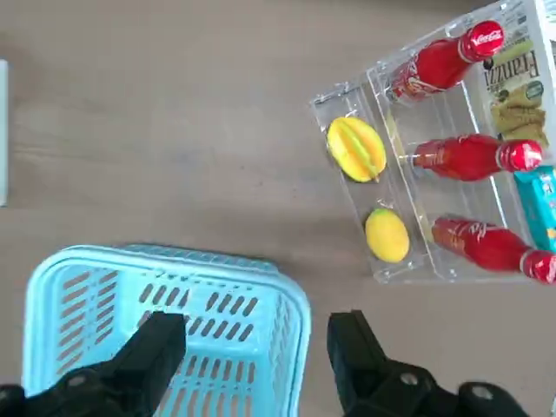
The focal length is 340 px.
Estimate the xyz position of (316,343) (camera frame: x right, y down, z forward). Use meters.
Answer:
(0.062, 0.227, 0.579)

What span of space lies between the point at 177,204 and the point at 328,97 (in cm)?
29.4

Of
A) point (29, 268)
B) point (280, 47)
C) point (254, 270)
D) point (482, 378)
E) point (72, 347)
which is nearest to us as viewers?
point (254, 270)

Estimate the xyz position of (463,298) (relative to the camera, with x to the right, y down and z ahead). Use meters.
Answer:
(0.314, 0.148, 0.573)

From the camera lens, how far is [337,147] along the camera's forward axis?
48.7 cm

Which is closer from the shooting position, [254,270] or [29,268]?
[254,270]

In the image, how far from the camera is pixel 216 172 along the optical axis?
0.538 m

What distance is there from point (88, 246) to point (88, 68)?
303 mm

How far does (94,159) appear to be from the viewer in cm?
53.2

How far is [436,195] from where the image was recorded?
549mm

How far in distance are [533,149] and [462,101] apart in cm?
28.7

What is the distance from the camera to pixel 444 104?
0.530 meters

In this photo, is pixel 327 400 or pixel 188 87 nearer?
pixel 188 87

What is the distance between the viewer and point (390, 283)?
1.861 ft

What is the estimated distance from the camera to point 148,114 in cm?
52.4

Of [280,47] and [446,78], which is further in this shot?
[280,47]

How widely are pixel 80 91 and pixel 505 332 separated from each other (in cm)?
81.1

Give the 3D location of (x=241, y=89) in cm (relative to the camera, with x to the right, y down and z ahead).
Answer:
(-6.0, -19.2, 52.2)

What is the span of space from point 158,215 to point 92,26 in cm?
30.3

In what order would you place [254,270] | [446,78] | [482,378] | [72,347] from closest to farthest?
[446,78], [254,270], [72,347], [482,378]

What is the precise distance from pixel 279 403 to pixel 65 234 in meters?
0.425

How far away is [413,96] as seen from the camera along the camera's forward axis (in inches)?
15.46

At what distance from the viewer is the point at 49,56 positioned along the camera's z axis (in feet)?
1.674
